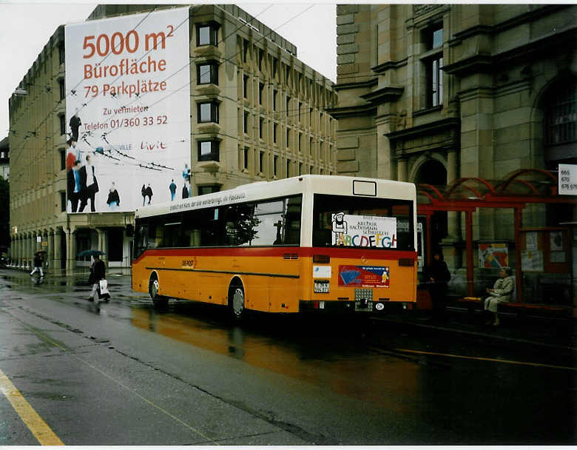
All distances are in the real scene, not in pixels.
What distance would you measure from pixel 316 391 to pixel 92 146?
174 ft

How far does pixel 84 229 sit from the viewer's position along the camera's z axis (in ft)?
195

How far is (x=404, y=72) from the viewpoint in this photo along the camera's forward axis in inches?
961

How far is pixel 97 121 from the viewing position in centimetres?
5634

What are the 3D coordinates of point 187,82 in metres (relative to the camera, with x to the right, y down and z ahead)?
(-8.21, -11.58, 53.25)

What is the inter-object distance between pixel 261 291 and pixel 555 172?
315 inches

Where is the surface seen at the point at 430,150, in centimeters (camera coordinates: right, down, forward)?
(503, -264, 2325)

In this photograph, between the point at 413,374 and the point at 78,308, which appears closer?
the point at 413,374

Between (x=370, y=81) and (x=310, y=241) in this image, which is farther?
(x=370, y=81)

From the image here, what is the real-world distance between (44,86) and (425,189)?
2165 inches

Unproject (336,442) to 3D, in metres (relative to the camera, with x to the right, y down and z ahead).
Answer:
(0.39, 1.77, 5.33)

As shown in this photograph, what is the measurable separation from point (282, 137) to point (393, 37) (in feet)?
125

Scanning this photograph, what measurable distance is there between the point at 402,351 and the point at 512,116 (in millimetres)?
11602

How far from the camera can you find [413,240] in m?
13.0

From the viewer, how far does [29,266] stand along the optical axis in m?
65.9

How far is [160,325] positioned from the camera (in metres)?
13.9

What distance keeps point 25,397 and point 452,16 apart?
19.2 meters

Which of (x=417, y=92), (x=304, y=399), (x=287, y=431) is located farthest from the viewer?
(x=417, y=92)

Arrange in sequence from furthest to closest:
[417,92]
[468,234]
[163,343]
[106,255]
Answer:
[106,255], [417,92], [468,234], [163,343]

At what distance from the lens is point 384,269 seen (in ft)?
41.4

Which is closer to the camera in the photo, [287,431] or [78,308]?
[287,431]

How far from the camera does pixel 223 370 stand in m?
8.54

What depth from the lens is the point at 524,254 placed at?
51.0 ft
